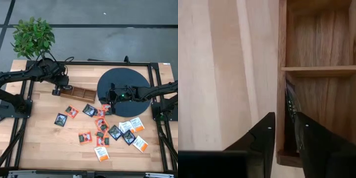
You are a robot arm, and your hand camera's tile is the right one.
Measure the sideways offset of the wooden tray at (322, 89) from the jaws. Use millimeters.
right 46 mm
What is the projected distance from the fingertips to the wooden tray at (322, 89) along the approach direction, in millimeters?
approximately 71 mm
